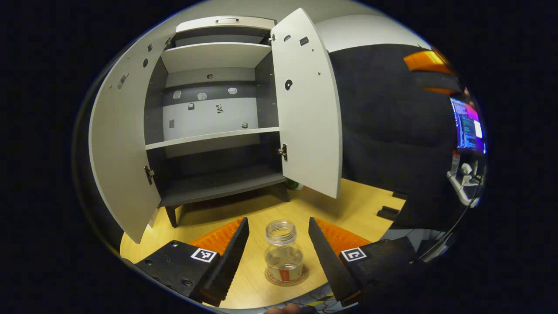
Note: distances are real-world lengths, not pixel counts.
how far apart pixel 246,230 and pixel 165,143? The straight-line distance between pixel 246,230 and pixel 165,143 is 35.9 centimetres.
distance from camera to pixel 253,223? In camera coordinates, pixel 253,223 has a depth of 41.1 centimetres.
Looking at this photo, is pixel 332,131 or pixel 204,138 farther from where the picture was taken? Comparing how far pixel 332,131 and pixel 204,138 are from the camera, the farther is pixel 204,138.
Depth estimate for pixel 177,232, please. From the viewpoint of this photo, pixel 177,232 is 31.8 centimetres away.
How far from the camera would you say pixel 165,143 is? The range from the camera to pixel 165,143 is 29.5 centimetres.
